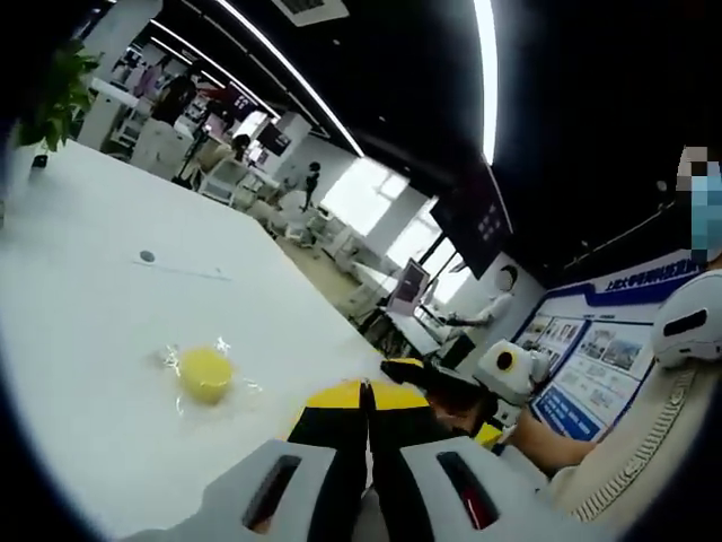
Input: please estimate depth for the wrapped round yellow sample @ (205, 373)
(in centimetres)
Output: Roughly 25.2cm.
Input: Calculate the distance from the spot at (411, 169) to the wrapped round yellow sample @ (205, 373). (in centimetres)
Output: I'd say 513.7cm.
Input: Is the spot at (236, 335) at a shallower depth than the spot at (472, 131)? Reply YES or NO.
Output: YES
Input: In three-dimensional space, how far apart are the spot at (236, 335) and the spot at (490, 210)? (in centimetres)
Output: Somewhere around 106.8cm.
Input: Determine whether the spot at (270, 269) or the spot at (213, 418) is closer to the camera.
Output: Should be the spot at (213, 418).
